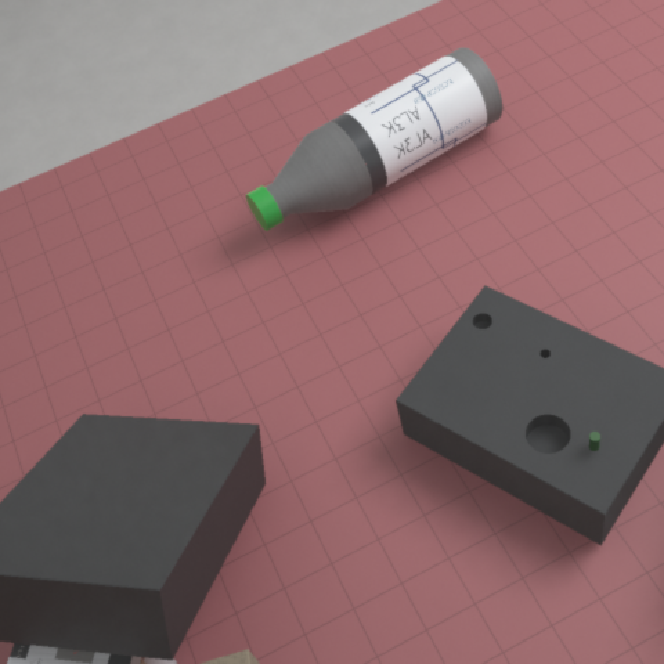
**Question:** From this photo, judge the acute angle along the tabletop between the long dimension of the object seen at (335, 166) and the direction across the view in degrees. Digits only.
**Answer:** 32

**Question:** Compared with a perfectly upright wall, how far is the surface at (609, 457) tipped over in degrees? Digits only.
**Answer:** 90

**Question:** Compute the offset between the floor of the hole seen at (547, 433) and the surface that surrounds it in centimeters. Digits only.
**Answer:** 1.2

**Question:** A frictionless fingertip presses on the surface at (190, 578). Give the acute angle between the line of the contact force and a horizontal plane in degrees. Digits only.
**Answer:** 0

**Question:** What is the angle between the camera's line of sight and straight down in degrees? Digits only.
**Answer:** 37

